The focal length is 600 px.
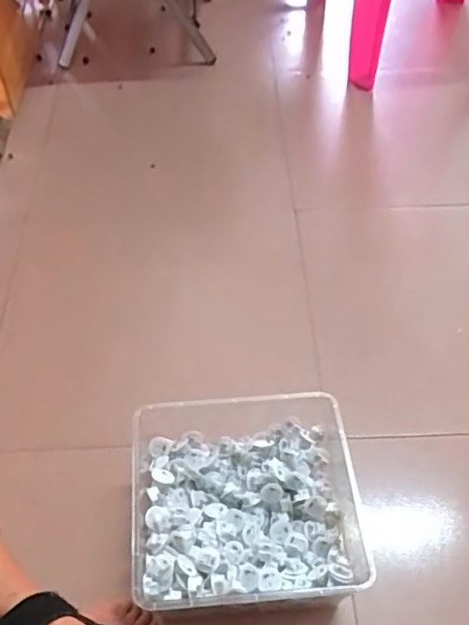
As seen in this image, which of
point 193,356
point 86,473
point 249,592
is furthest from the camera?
point 193,356

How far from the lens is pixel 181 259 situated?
1.43 metres

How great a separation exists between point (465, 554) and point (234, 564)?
403 mm

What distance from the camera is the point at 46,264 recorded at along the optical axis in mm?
1441

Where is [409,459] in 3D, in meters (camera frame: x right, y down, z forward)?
(0.296, 0.252, 1.001)

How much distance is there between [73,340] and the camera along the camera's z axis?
141.1cm

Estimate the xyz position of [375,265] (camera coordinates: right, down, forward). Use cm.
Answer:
(37.2, -11.2, 165.1)

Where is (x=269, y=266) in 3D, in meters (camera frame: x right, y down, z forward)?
(0.084, -0.100, 1.506)

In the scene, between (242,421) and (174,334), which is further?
(174,334)

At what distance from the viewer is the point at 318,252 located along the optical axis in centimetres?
169.1

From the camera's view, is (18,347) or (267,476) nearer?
(267,476)

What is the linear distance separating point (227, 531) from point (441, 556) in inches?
14.55

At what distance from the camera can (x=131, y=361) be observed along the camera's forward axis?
137.1 centimetres

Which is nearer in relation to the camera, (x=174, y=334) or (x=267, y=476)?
(x=267, y=476)

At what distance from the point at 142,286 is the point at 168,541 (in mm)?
728

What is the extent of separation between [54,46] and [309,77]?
1078 mm

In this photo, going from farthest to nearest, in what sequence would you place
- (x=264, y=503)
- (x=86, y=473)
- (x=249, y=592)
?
(x=86, y=473) → (x=264, y=503) → (x=249, y=592)

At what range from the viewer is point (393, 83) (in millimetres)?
1880

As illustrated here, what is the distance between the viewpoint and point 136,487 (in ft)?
2.75

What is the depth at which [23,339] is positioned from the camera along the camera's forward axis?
141.7 centimetres

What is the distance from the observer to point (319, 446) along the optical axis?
906 mm

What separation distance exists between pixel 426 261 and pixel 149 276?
0.71 metres

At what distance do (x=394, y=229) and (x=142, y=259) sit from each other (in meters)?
0.62
